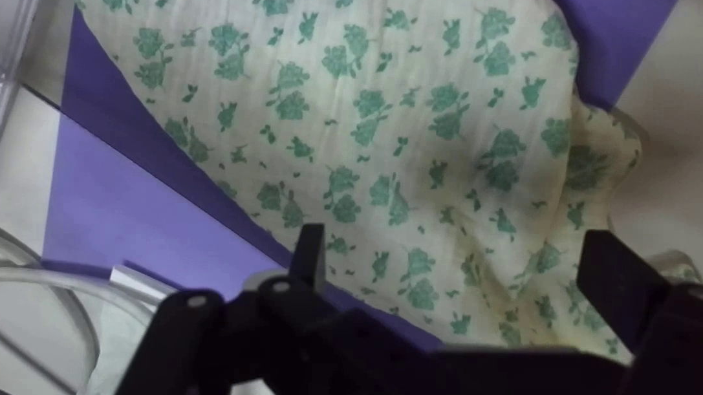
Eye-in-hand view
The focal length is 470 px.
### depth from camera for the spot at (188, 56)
Roughly 22.7 centimetres.

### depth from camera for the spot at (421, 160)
Roughly 21.0 centimetres.

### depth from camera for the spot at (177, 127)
Roughly 23.7 centimetres.

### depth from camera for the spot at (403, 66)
Roughly 21.4 centimetres.

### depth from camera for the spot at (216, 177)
Roughly 24.5 centimetres.

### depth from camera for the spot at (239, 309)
Roughly 11.5 centimetres.

